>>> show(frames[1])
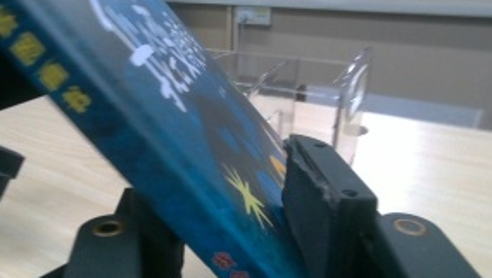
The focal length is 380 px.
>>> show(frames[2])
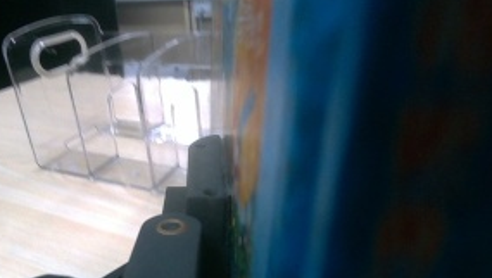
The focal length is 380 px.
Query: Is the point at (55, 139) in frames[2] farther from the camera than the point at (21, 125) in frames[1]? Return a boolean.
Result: false
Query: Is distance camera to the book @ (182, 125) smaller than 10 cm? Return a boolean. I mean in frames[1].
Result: true
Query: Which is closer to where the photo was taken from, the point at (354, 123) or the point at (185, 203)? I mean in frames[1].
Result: point at (185, 203)
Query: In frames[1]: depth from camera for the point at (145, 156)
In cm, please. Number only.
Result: 6.3
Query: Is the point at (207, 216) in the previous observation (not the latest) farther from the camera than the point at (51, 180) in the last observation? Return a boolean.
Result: false
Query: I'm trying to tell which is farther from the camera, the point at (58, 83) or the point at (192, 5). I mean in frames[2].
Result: point at (192, 5)
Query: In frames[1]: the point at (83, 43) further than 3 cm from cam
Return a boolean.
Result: true
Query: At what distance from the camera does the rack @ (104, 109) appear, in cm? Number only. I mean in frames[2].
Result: 41.4
